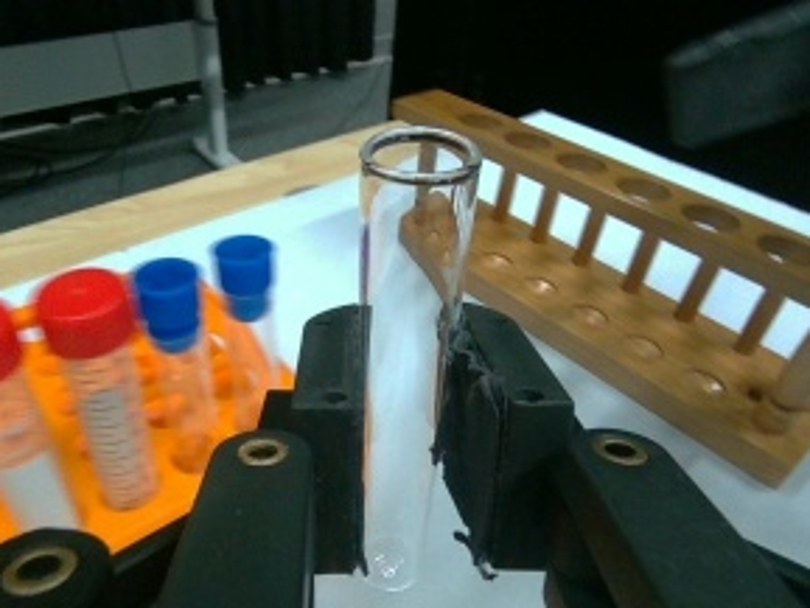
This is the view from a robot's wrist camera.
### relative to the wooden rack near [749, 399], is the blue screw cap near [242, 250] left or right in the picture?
Left.

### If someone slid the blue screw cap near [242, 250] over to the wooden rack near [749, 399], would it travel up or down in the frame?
Down.

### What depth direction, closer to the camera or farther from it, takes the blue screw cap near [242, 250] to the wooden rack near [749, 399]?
Farther.

